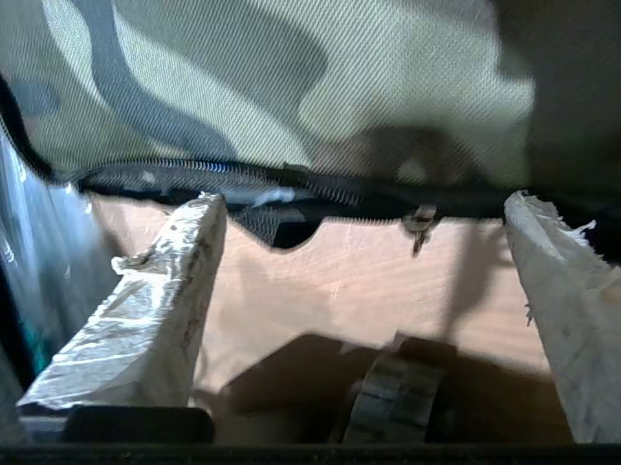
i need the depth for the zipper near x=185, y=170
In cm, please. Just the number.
16.4
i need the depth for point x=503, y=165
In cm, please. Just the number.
11.8
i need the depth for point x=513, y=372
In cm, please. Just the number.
33.0
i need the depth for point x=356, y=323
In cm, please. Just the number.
38.6
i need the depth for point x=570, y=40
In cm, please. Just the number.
9.6
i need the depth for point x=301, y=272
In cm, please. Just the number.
39.3
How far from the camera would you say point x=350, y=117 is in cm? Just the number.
13.1
